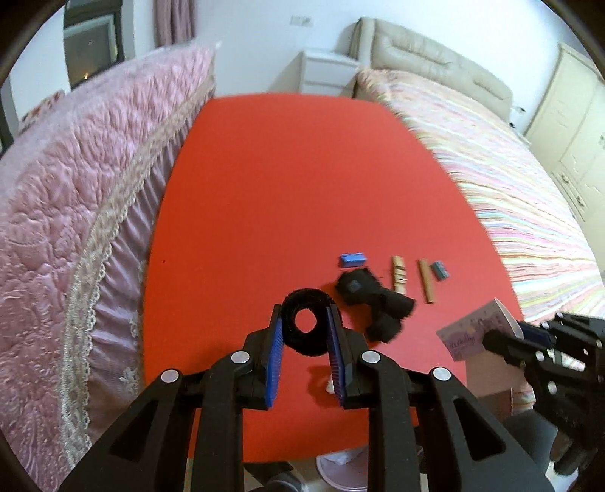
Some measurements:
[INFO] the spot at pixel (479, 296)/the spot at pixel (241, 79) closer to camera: spot at pixel (479, 296)
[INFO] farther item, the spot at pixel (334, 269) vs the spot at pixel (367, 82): spot at pixel (367, 82)
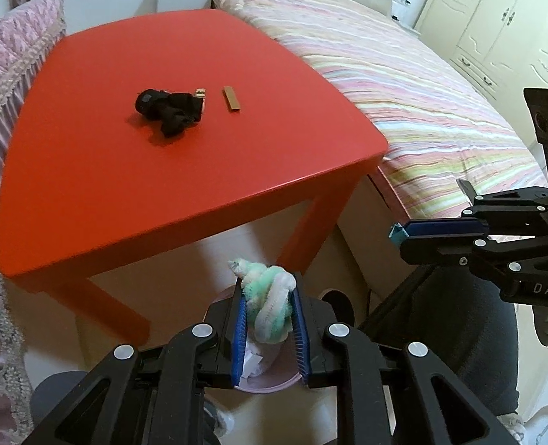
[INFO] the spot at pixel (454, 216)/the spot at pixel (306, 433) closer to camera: spot at pixel (454, 216)
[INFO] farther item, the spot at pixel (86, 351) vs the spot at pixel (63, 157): spot at pixel (86, 351)
